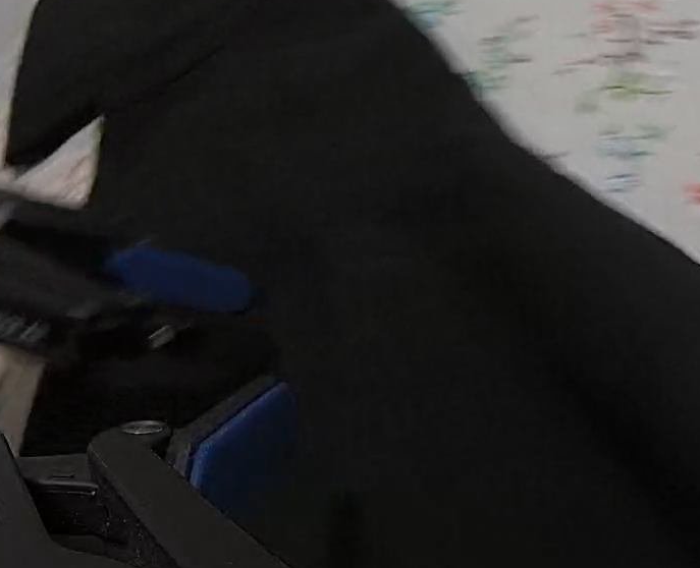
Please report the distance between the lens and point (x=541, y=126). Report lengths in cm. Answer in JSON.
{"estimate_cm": 28.0}
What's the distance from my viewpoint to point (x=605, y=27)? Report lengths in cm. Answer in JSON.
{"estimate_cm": 29.6}
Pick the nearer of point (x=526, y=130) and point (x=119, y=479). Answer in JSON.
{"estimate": "point (x=119, y=479)"}
